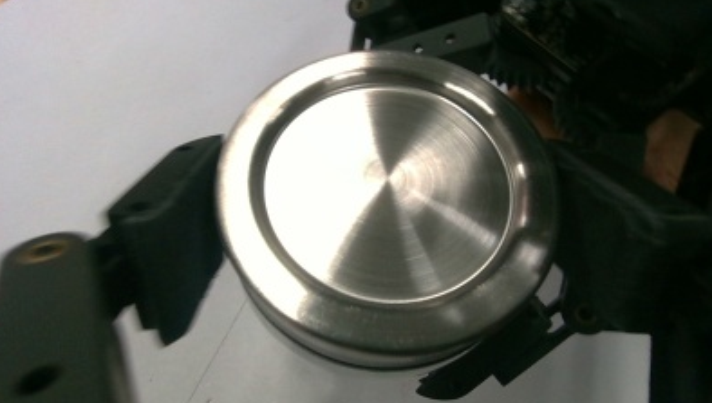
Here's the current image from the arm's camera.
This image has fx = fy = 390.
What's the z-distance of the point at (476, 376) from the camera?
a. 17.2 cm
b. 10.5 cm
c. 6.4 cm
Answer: b
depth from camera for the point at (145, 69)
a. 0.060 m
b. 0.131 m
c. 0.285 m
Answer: c
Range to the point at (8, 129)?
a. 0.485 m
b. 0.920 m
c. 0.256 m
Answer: c
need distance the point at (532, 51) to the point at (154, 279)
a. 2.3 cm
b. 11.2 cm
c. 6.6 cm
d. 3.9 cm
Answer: b
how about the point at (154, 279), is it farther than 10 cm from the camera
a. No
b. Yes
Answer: a
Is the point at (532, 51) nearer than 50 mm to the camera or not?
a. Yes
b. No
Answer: b
